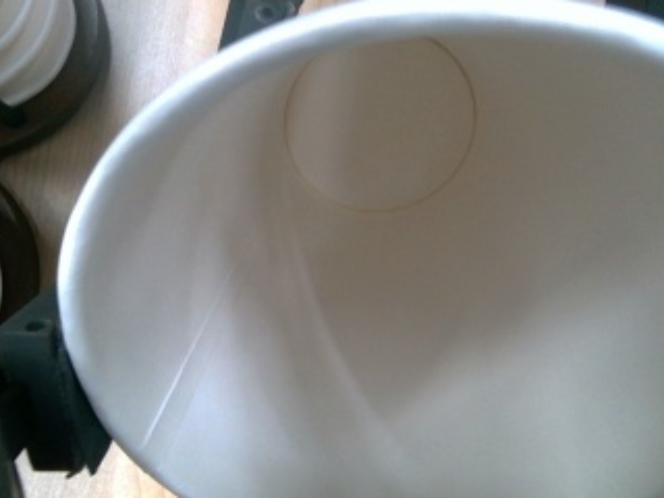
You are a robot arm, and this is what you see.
(1) camera to the point at (7, 48) distance pls
Reply in plain English.
Solution: It's about 5.4 inches away.
(2) Please tell me the depth of the point at (17, 50) as seen from the camera. Reply in plain English.
Solution: Roughly 5.6 inches.
(3) Checking: how far is the point at (140, 32) from the point at (146, 54)? Reply in plain English.
Solution: 0.4 inches
(4) Tell me how far into the scene the point at (140, 69) sits, measured from the camera. Reply in plain English.
Solution: Estimated at 7.3 inches.
(5) Compute the norm of the vector from the point at (30, 50) to the point at (13, 142). Reply in plain English.
Solution: ~1.4 inches
